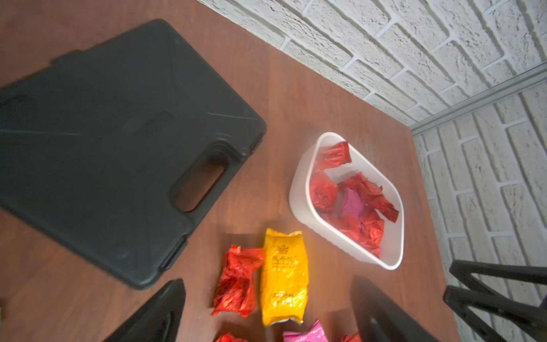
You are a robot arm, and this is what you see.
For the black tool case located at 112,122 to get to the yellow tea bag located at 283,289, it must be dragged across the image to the right.
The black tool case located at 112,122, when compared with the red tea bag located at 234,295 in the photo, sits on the left.
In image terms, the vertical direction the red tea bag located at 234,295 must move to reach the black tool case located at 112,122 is up.
